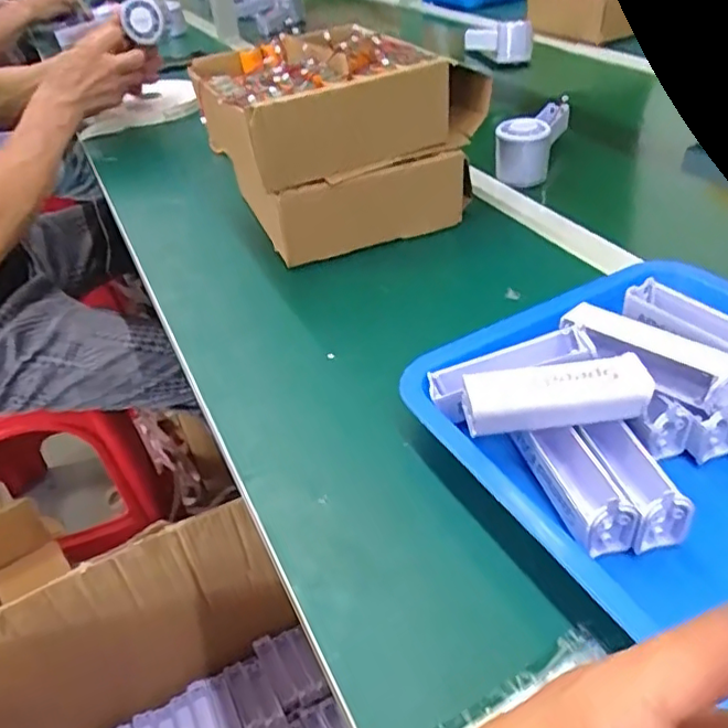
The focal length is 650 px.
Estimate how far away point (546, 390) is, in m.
0.358
